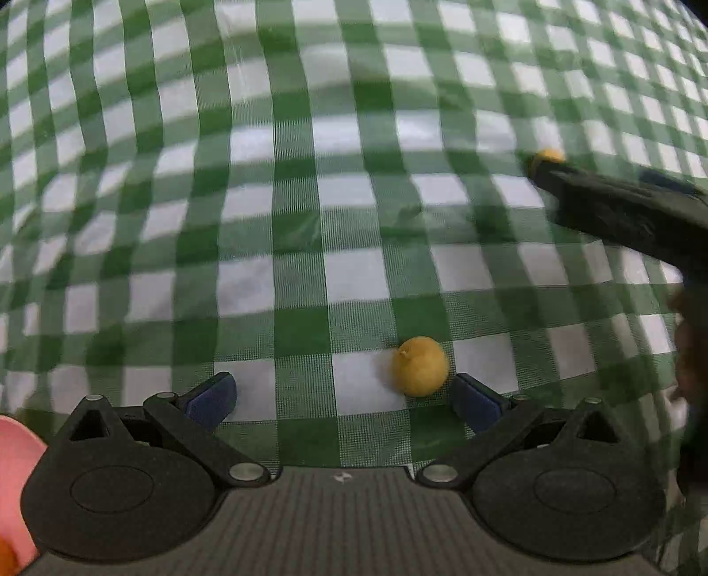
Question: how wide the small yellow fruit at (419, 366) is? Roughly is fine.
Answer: About 0.03 m.

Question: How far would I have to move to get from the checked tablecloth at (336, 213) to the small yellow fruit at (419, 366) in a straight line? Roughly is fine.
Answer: About 0.10 m.

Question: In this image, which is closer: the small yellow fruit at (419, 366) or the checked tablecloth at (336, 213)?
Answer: The small yellow fruit.

